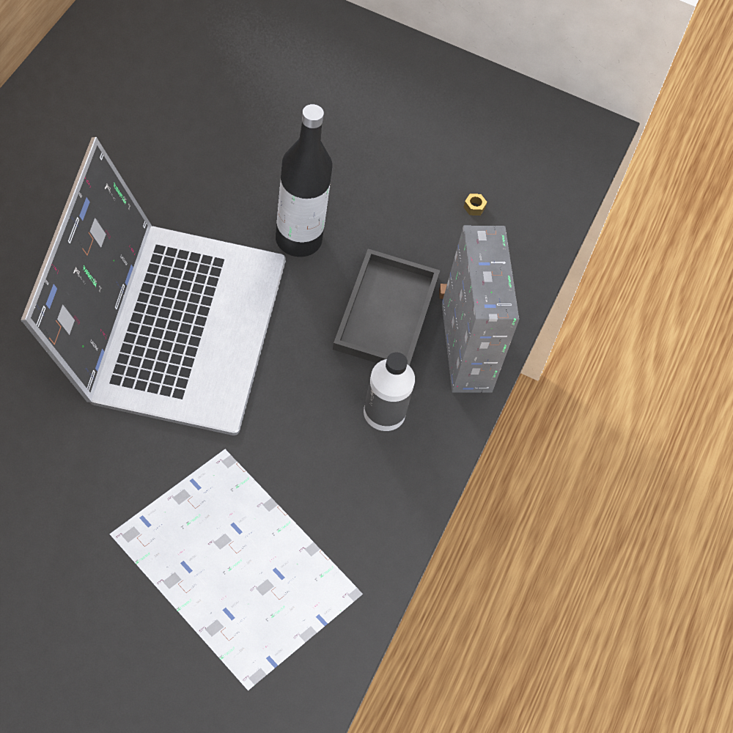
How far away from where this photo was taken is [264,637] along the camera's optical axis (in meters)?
1.886

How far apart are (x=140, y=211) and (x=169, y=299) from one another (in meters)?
0.153

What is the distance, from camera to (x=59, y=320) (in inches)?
76.79

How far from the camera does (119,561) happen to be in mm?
1920

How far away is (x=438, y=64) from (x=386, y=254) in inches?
17.76

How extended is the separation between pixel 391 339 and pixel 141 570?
1.750 feet

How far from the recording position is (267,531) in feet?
6.457

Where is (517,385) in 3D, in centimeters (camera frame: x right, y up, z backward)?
(34.9, -4.3, -319.4)

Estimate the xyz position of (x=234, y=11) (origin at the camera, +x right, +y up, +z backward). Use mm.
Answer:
(-236, 637, -2489)

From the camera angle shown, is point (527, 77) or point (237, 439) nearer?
point (237, 439)

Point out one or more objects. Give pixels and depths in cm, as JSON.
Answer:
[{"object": "tray", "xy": [385, 308], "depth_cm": 218.6}]

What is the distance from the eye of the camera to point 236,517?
197.4cm

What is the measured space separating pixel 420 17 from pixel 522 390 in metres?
1.013

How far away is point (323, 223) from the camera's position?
2.188 m

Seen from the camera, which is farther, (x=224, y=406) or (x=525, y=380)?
(x=525, y=380)

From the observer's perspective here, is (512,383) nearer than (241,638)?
No

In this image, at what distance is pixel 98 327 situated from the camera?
6.733ft

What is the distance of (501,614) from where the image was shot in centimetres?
289.5
